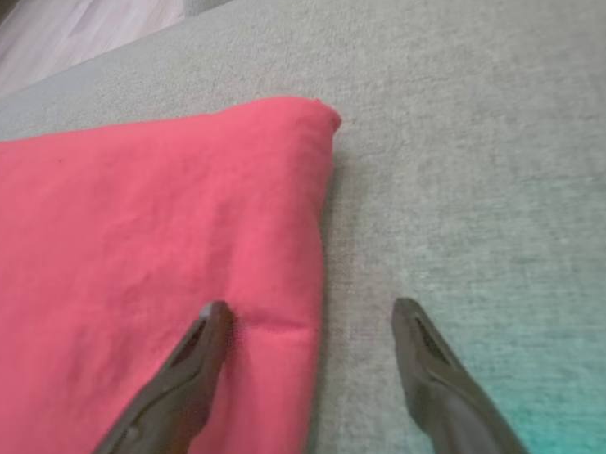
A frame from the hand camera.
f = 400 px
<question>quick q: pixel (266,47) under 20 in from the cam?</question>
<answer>Yes</answer>
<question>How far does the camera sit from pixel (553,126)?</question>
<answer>4.4 in</answer>
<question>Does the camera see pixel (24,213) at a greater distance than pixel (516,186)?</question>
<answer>Yes</answer>
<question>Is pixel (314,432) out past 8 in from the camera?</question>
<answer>No</answer>
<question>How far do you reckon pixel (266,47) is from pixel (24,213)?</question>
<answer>4.9 in</answer>
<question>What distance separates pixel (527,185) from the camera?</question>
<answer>4.1 in</answer>
